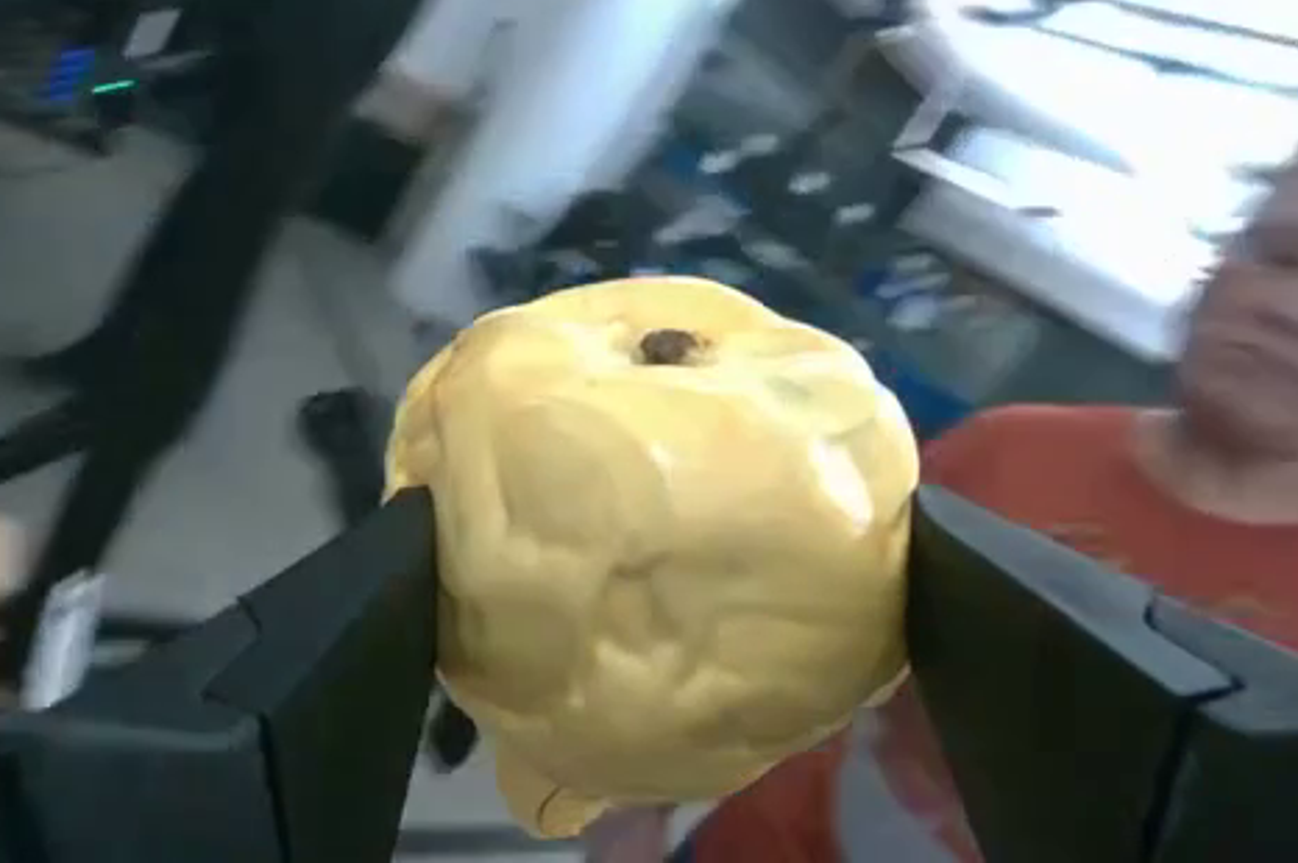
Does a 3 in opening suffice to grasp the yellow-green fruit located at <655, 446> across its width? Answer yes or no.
yes

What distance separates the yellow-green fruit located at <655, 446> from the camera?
9 cm

